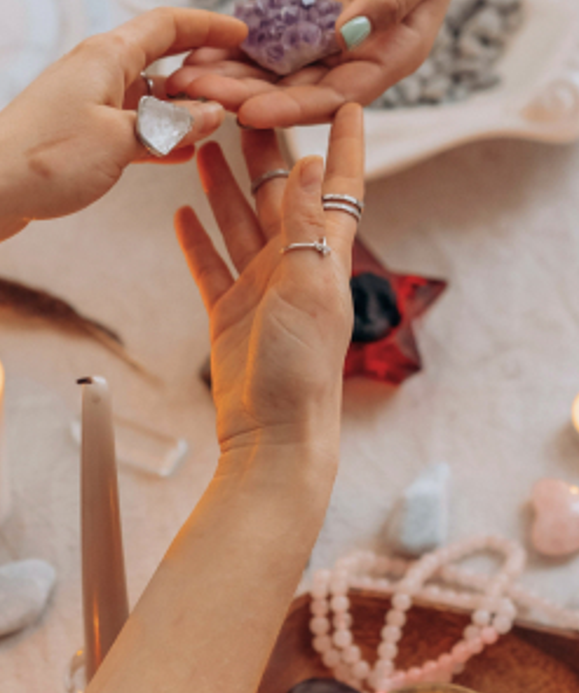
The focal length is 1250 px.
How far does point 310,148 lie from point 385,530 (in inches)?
12.8

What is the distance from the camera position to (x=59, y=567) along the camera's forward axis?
34.5 inches

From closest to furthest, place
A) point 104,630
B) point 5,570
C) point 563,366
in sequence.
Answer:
point 104,630 < point 5,570 < point 563,366

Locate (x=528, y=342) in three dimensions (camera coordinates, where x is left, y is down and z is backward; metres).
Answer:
(-0.19, 0.00, -1.04)

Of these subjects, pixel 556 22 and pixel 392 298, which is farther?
pixel 556 22

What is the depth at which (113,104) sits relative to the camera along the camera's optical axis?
80 cm

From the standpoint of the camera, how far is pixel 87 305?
1.04m

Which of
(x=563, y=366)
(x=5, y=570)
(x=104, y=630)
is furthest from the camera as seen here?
(x=563, y=366)

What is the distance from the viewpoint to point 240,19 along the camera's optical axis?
0.93 meters

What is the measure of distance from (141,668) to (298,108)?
1.43 ft

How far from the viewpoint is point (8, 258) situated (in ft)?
3.46

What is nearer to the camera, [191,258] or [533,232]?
[191,258]

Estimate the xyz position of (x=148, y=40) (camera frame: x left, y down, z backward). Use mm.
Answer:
(94, -204, -828)

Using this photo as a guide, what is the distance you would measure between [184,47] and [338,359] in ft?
1.01

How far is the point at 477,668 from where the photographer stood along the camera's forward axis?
2.67 feet

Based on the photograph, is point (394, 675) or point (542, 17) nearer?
point (394, 675)

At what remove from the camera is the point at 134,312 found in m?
1.03

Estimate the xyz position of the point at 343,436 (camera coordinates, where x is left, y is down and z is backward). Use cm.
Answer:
(-4, 7, -96)

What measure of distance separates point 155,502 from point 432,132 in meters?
0.40

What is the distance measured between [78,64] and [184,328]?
295 mm

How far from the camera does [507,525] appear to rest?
92 cm

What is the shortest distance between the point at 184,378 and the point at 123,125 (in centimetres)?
27

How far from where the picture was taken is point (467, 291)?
1073 mm
